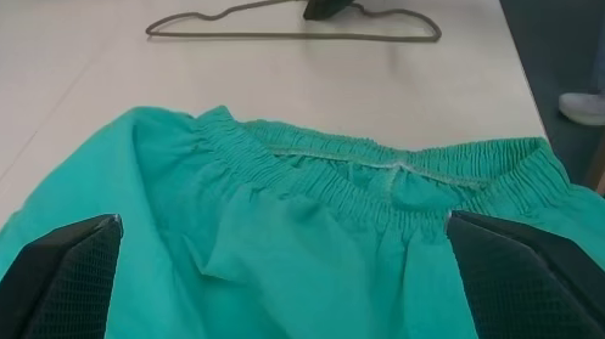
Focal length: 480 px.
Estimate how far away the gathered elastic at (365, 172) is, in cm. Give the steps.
Physical size ≈ 18.1 cm
Edges: (221, 159), (568, 192)
Apparent size = √((568 - 221)² + (192 - 159)²) = 349 px
Distance from the camera = focal length × physical size / apparent size = 480 × 18.1 / 349 = 24.9 cm
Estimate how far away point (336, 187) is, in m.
0.259
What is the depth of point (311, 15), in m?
0.432
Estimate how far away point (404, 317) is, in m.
0.204
